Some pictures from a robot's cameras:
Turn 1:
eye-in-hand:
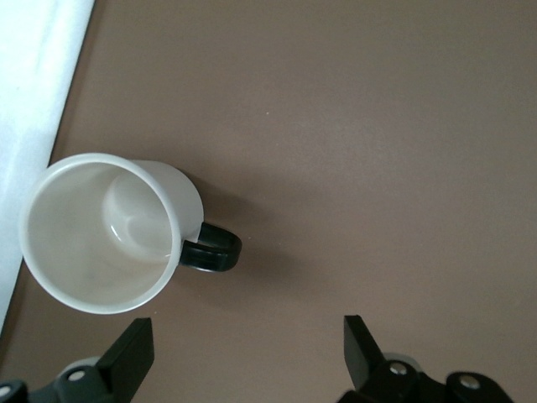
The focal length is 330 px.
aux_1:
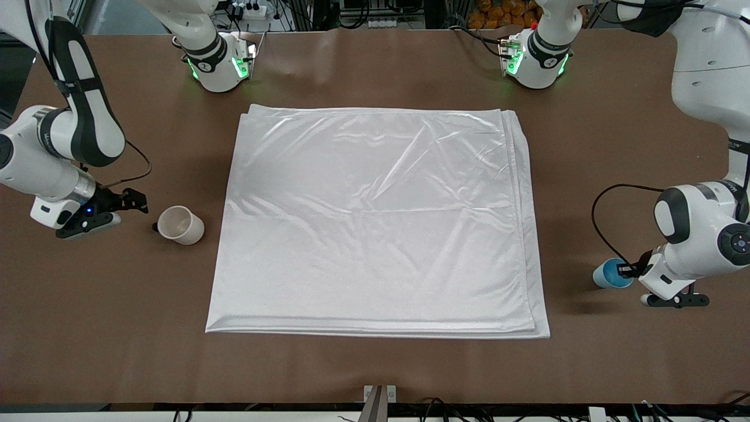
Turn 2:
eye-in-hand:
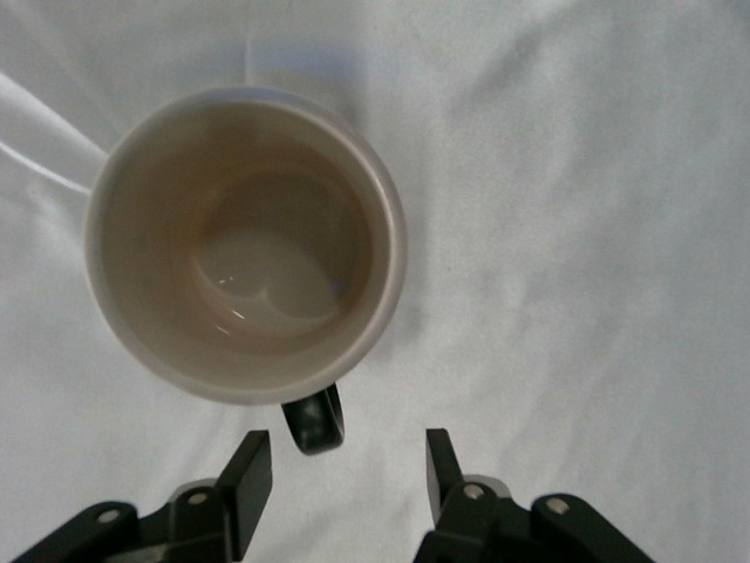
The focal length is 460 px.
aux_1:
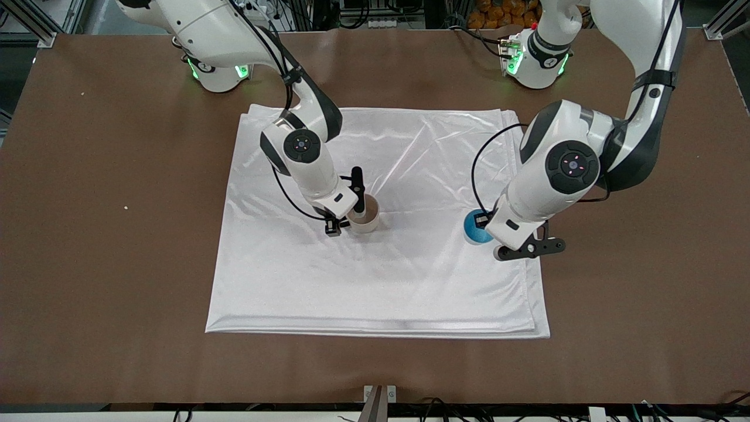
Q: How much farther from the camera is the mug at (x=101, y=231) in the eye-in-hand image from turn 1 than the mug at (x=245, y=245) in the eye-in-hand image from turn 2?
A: 5.3 cm
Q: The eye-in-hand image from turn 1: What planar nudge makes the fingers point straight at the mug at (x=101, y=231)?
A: 12.7 cm left, 2.4 cm up
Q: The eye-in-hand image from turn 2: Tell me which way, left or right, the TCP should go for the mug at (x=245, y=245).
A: left
